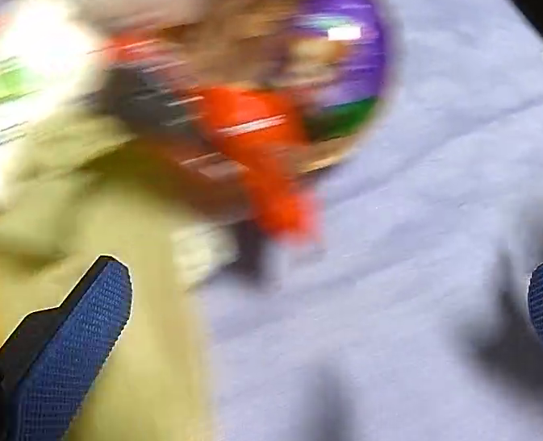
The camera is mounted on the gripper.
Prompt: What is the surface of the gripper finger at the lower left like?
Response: It is dark blue with a fine, grid-like texture and a black edge.

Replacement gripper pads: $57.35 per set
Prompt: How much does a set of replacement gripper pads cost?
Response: A set of replacement gripper pads costs $57.35.

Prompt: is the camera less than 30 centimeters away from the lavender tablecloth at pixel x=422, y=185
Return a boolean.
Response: True

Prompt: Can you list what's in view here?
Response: There is a pale bluish-purple cloth, a yellowish-green material, a blurry bright red-orange object, a rounded item with purple and green on it, and blue-and-black gripper fingers.

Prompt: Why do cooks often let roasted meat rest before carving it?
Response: Resting helps the meat hold on to more of its juices when it is cut.

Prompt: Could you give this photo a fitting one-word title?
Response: Blur

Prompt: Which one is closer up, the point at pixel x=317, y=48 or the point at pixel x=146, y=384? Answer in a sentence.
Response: The point at pixel x=146, y=384 sits closer.

